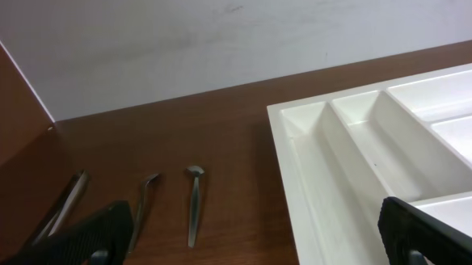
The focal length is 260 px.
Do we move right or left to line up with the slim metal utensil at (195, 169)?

left

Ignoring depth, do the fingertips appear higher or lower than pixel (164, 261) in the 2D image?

higher

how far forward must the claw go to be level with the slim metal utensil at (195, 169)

249 millimetres

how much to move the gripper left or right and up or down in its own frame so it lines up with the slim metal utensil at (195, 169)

94 millimetres left, 166 millimetres down

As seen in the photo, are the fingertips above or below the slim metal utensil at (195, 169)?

below

